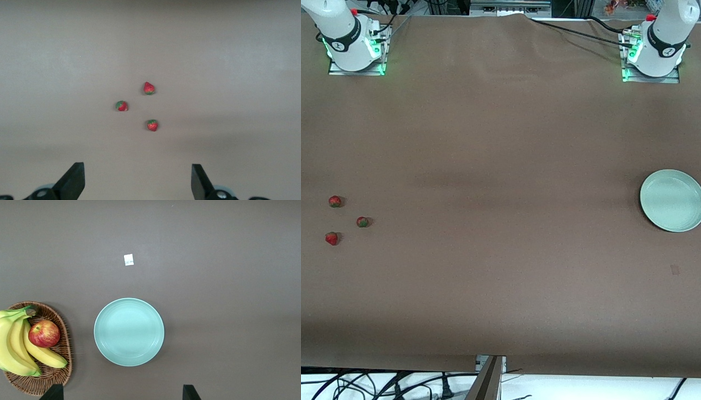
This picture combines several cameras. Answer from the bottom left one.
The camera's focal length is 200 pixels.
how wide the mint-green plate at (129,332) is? Roughly 198 mm.
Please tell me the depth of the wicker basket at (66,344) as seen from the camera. Roughly 579 mm.
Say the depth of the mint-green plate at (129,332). Roughly 588 mm.
